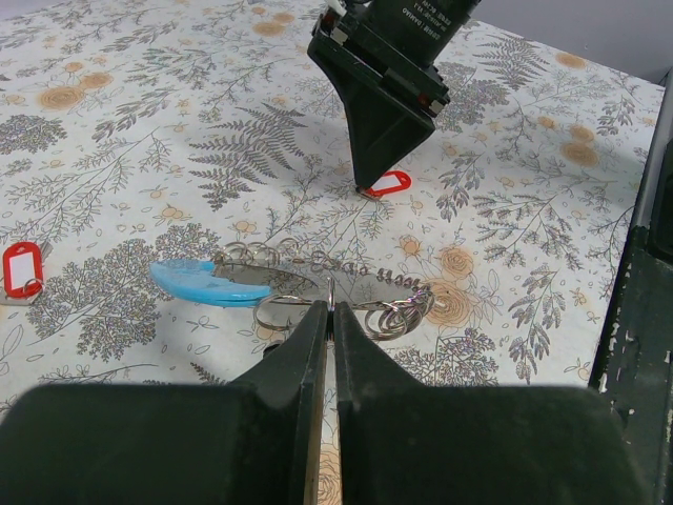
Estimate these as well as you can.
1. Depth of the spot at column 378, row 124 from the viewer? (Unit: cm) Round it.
About 30 centimeters
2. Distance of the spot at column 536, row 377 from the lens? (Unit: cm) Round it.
About 27 centimeters
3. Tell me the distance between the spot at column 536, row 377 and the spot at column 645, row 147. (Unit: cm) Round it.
About 34 centimeters
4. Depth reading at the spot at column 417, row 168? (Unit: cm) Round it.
About 39 centimeters
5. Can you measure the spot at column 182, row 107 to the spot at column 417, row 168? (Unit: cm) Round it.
About 24 centimeters
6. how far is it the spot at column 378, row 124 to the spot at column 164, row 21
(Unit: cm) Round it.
About 39 centimeters
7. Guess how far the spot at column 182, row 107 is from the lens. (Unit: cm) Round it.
About 41 centimeters
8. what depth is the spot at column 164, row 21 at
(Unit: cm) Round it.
About 51 centimeters
